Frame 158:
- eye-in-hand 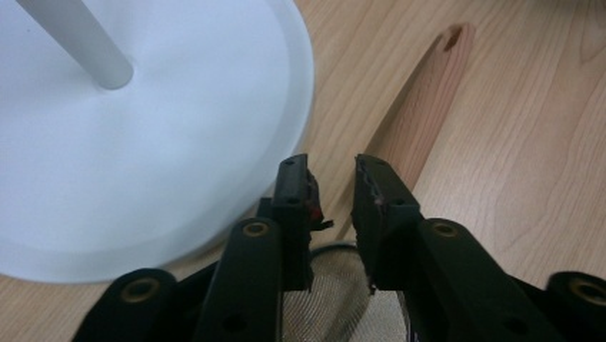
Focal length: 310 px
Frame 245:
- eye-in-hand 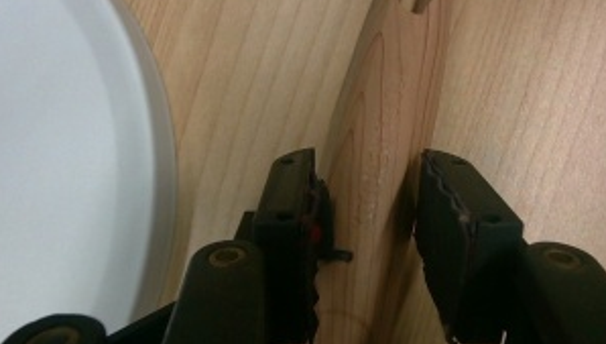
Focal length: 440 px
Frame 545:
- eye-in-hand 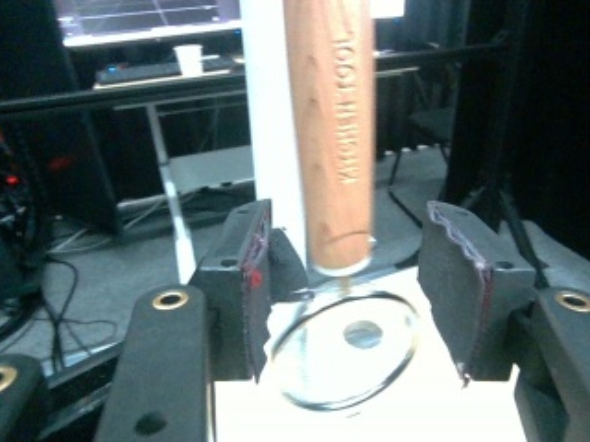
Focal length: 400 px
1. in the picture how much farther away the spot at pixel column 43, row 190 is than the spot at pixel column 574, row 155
18.5 in
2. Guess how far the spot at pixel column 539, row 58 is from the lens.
51.4 in
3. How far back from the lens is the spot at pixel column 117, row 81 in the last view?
47.8 in
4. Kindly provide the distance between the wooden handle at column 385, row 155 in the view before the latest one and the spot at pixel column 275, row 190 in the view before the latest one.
0.9 in
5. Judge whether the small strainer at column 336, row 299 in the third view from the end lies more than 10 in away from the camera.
Nope
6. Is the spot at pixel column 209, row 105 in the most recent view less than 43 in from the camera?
Nope
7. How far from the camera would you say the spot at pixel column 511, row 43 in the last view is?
46.3 in
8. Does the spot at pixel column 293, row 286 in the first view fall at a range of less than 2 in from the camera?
Nope
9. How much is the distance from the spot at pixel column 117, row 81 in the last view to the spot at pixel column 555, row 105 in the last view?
55.8 in
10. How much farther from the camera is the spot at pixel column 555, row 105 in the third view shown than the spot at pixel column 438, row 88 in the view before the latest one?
47.7 in
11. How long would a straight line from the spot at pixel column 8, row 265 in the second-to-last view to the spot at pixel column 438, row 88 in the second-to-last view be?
5.2 in
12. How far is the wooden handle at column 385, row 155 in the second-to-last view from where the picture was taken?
3.5 in
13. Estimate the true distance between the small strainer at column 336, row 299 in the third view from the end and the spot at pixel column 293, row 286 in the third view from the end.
2.6 in
